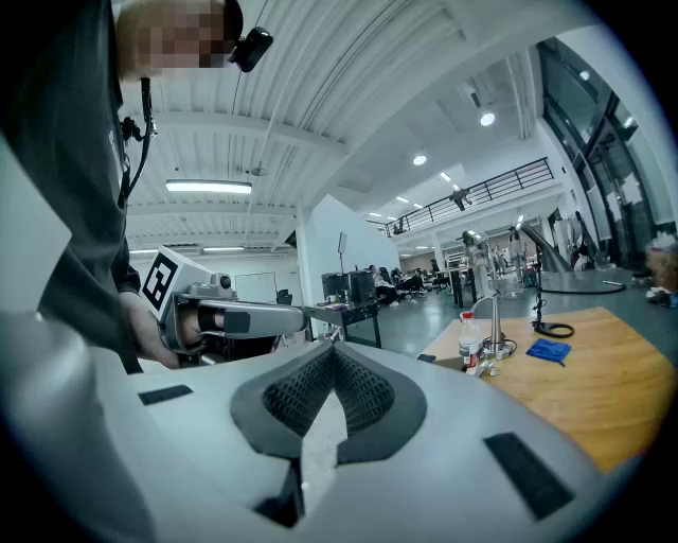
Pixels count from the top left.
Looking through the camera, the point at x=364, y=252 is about 4.03 m away.
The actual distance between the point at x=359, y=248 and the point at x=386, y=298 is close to 1.40 m.
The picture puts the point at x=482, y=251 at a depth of 2.61 m.
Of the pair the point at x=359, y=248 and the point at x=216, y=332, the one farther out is the point at x=359, y=248.
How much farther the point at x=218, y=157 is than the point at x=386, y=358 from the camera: 1.48 m.
